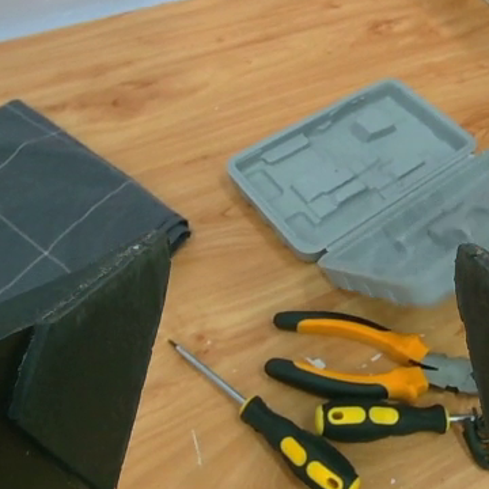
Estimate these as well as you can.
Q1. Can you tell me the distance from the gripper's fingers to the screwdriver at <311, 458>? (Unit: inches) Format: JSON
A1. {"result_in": 8.3}

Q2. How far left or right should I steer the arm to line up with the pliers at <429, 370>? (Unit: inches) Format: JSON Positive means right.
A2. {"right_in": 3.1}

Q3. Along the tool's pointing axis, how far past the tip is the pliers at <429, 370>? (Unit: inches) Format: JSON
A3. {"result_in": 2.1}

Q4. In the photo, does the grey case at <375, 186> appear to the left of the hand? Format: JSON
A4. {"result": false}

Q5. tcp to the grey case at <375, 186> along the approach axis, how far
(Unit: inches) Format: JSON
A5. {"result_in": 8.3}

